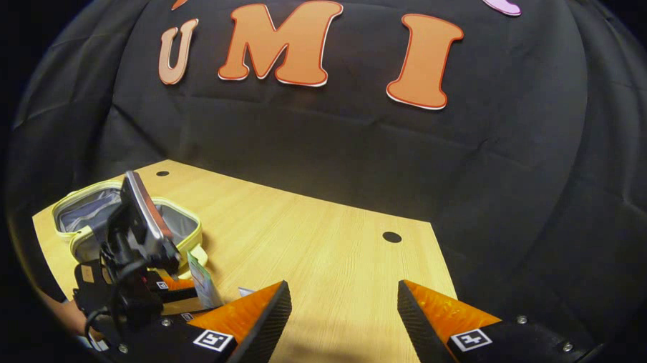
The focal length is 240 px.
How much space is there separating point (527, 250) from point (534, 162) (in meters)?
0.372

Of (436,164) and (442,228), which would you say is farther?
(442,228)

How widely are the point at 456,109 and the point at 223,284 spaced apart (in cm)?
69.1

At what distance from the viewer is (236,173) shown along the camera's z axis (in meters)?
0.780

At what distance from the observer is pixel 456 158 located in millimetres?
553

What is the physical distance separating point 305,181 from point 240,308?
62.2cm

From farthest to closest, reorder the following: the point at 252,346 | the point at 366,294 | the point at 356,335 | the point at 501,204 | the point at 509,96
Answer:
the point at 501,204 → the point at 509,96 → the point at 366,294 → the point at 356,335 → the point at 252,346

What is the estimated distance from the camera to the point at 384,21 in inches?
17.29

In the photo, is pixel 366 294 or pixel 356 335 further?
pixel 366 294

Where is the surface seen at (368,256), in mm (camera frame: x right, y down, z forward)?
(98, 192, 483)

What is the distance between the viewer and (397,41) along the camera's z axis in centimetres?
45.8

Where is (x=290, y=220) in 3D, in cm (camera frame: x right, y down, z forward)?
(-8.8, 11.5, 59.0)

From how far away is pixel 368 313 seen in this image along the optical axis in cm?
32.9

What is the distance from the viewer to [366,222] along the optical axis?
0.627 meters

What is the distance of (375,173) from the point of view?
64.4 cm

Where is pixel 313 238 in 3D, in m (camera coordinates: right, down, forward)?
(-0.024, 0.153, 0.531)

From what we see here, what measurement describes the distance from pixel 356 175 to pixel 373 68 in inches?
13.57

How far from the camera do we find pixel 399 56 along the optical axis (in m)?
0.477

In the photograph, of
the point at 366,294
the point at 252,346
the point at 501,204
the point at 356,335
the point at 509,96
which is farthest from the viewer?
the point at 501,204

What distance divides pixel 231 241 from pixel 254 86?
0.493 meters

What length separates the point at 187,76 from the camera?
649 millimetres

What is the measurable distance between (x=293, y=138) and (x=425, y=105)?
15.15 inches
